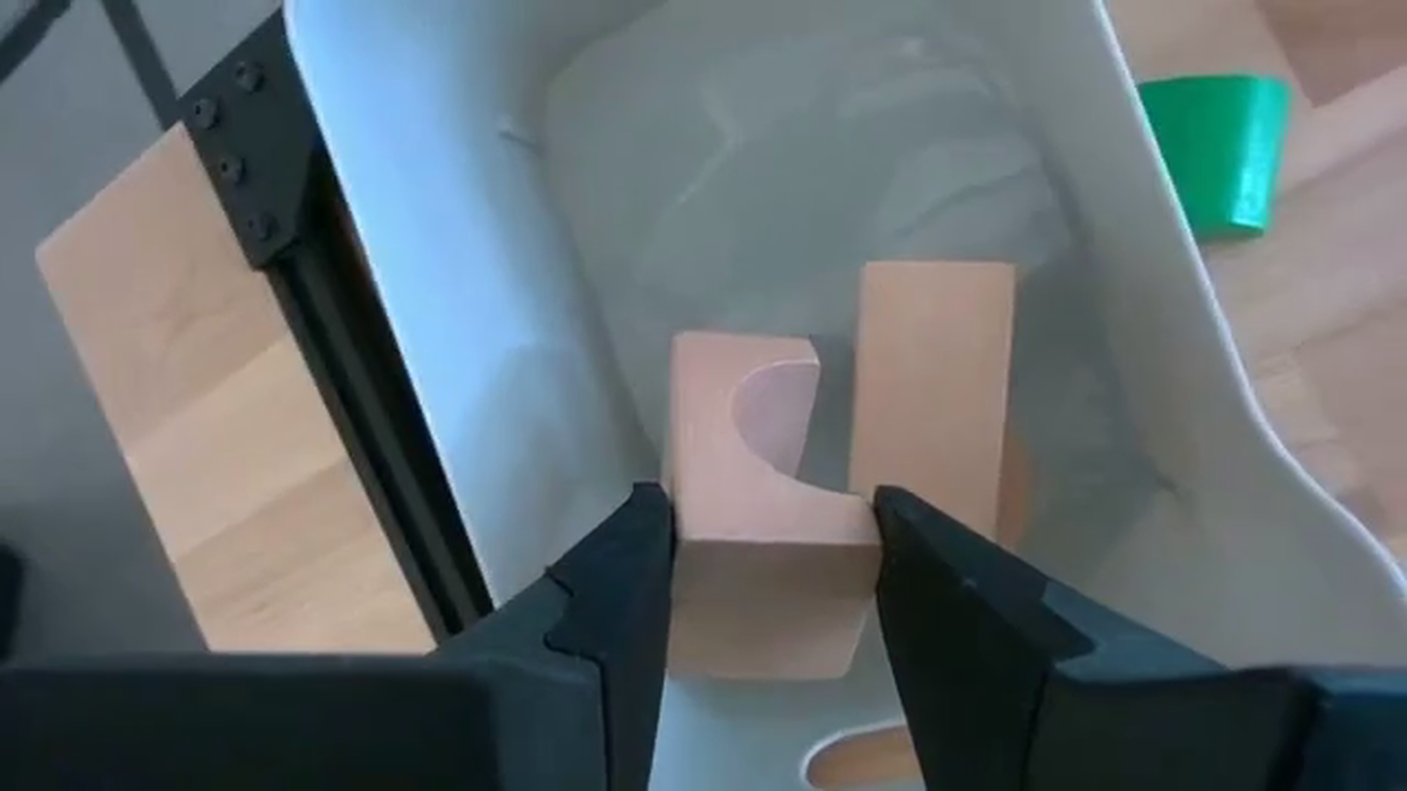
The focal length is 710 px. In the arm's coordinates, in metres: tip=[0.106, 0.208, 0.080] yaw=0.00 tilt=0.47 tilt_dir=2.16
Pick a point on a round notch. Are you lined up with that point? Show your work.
Round notch: at (759, 495)
Where the gripper would land: (776, 527)
Gap right in the picture ≈ -0.002 m
Gap up in the picture ≈ 0.005 m
Picture right, in the arm's axes = (cos(yaw), sin(yaw)) = (cos(0.00), sin(0.00)) = (1.000, 0.000)
Picture up, in the arm's axes = (-sin(yaw), cos(yaw)) = (0.000, 1.000)
Move = gap right × picture right + gap up × picture up = -0.002 × (1.000, 0.000) + 0.005 × (0.000, 1.000) = (-0.002, 0.005) m
Target = tip + move = (0.106, 0.208) + (-0.002, 0.005) = (0.104, 0.213) m
Length of the move = √((-0.002)² + 0.005²) = 0.005 m
Lined up (within 0.02 m)? 0.005 < 0.02, so yes
